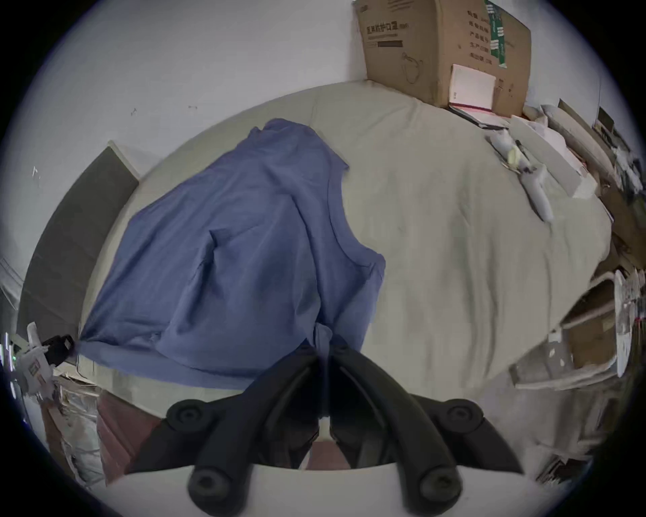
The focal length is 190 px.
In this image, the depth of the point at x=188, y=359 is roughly 160 mm.
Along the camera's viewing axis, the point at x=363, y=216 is 242 mm out.
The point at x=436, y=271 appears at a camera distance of 189 mm.
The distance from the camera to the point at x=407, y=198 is 245 mm.
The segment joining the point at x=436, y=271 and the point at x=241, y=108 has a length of 1112 mm.
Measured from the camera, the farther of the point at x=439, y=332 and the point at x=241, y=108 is the point at x=241, y=108.
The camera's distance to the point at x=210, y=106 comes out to 665 mm.
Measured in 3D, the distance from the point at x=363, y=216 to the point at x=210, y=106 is 1055 mm.
